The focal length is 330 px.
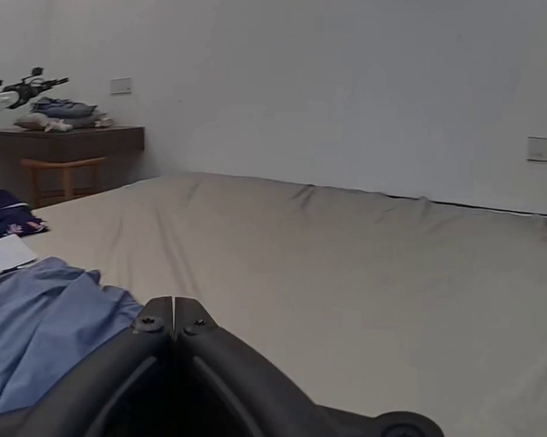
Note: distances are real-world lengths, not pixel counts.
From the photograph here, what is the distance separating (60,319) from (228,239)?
1.625 feet

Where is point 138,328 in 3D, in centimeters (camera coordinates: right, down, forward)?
(-3.6, 3.2, 8.6)

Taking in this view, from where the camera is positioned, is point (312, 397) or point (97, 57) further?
point (97, 57)

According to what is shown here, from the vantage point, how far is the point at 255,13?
51.98 inches

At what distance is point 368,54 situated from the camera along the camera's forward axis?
4.062ft

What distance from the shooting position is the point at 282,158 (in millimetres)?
1483

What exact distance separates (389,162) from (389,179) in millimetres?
69

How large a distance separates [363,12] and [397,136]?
1.721 feet

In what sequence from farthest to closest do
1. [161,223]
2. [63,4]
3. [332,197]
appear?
[63,4] > [332,197] > [161,223]

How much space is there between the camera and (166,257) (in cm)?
71.0

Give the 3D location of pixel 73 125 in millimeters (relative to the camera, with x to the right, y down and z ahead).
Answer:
(-1007, -463, 1422)

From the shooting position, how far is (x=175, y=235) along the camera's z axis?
83.3cm

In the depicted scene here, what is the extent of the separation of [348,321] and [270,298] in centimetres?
14.3

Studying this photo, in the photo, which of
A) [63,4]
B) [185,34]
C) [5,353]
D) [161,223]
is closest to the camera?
[5,353]

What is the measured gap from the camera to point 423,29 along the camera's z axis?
44.80 inches

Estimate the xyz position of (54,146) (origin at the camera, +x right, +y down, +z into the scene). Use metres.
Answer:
(-0.952, -0.298, 1.209)

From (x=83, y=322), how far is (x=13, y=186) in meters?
2.00

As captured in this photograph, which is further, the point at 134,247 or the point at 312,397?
the point at 134,247

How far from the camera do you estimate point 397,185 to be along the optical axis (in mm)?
1355

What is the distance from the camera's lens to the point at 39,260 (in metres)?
0.60

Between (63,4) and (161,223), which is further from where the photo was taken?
(63,4)

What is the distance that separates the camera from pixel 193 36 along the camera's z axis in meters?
1.44

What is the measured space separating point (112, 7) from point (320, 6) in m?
1.25
